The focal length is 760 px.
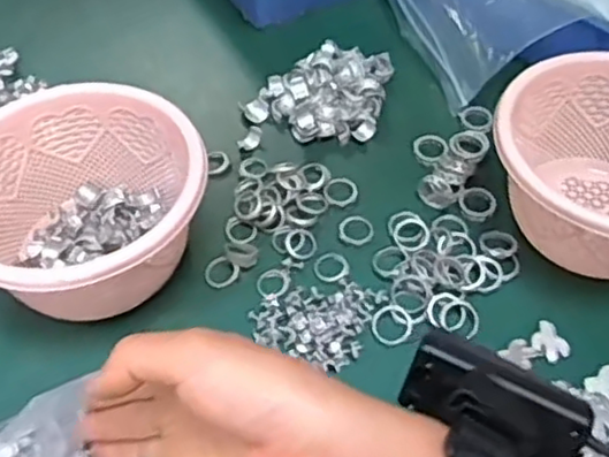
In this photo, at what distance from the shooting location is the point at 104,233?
498 millimetres

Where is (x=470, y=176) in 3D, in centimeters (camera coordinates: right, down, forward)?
(11.8, -3.7, 53.5)

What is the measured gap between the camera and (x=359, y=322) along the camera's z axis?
1.541 ft

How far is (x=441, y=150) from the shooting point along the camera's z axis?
1.822 feet

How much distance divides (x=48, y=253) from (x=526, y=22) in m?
0.370

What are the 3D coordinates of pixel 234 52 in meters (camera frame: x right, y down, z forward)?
(-0.060, -0.152, 0.649)

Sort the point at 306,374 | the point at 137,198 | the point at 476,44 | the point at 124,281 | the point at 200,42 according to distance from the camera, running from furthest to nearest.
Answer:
the point at 200,42
the point at 476,44
the point at 137,198
the point at 124,281
the point at 306,374

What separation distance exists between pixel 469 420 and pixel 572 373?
202mm

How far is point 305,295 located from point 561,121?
217 millimetres

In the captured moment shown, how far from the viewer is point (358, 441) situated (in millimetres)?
263

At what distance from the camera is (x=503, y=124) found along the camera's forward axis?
45.1 cm

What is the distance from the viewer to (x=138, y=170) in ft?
1.705

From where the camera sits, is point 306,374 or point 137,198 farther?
point 137,198

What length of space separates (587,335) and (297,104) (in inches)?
10.35

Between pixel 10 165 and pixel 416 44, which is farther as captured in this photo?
pixel 416 44

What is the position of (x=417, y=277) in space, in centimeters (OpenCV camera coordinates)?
(7.1, 3.0, 47.9)

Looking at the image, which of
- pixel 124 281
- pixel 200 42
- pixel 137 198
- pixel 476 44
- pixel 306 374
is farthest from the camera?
pixel 200 42

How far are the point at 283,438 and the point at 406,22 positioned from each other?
0.444m

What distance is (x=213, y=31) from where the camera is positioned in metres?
0.664

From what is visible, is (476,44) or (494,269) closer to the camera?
(494,269)

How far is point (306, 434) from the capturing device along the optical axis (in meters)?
0.264

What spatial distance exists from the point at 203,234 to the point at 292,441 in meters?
0.268

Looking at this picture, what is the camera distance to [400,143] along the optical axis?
571mm
